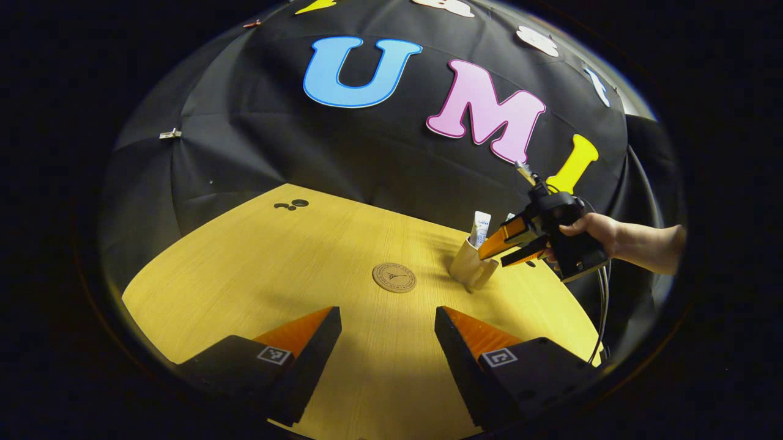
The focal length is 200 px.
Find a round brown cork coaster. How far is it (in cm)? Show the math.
Pixel: (394, 277)
Edge pixels: (372, 273), (416, 282)
Size in pixels = sqrt((416 - 372)^2 + (282 - 273)^2) = 45 px
Real size ≈ 8.4 cm
Depth = focal length * real size / size in pixels = 200 * 8.4 / 45 = 37.3 cm
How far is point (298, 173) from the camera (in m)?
0.56
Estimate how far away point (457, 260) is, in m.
0.40
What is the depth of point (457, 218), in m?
0.65
